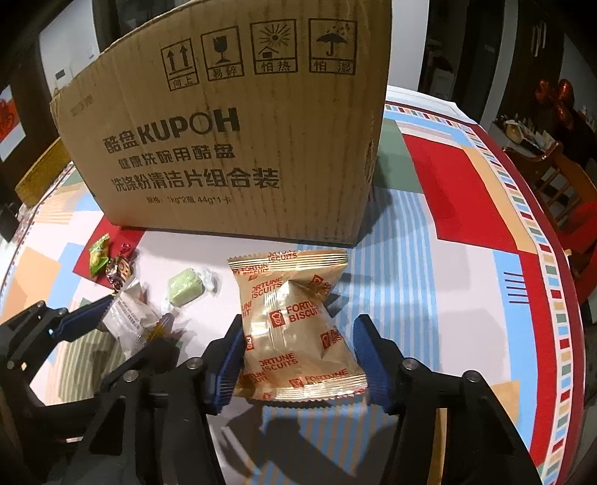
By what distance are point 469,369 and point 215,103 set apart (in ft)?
0.66

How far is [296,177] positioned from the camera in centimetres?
11.0

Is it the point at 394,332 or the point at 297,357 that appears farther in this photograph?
the point at 394,332

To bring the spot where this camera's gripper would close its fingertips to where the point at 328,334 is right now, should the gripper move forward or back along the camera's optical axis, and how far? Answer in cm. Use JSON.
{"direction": "back", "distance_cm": 3.4}

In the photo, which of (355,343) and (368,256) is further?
(368,256)

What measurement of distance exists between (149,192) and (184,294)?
0.250ft

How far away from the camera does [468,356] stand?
0.11 metres

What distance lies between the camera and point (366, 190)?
0.370ft

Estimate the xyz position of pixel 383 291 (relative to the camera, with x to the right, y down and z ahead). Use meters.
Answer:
(0.052, 0.022, 0.140)

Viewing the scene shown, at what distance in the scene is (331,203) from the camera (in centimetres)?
12.3

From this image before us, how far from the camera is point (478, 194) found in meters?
0.19

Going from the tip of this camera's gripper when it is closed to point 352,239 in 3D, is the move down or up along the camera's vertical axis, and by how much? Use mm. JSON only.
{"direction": "up", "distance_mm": 48}

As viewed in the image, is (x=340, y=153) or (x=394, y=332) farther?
(x=394, y=332)

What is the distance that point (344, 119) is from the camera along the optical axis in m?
0.08

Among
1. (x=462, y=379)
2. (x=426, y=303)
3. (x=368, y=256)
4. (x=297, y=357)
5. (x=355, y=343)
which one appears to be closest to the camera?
(x=462, y=379)

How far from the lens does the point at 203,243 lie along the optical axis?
16.5 centimetres

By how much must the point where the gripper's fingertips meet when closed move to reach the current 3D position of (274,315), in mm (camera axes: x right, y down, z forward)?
(-13, -12, -34)

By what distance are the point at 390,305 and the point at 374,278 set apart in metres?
0.02

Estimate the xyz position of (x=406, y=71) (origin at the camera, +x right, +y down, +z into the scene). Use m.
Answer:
(0.557, -0.986, 0.828)

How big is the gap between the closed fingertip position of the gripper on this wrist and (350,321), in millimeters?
27

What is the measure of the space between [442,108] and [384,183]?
1.296 ft

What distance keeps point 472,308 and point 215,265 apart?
185 mm

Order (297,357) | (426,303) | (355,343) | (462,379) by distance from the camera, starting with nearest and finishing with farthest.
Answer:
1. (462,379)
2. (297,357)
3. (355,343)
4. (426,303)

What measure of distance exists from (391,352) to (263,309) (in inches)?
2.24

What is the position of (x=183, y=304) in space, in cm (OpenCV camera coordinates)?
(-7.9, 3.2, 13.7)

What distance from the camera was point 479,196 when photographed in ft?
0.62

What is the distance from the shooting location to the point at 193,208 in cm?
14.1
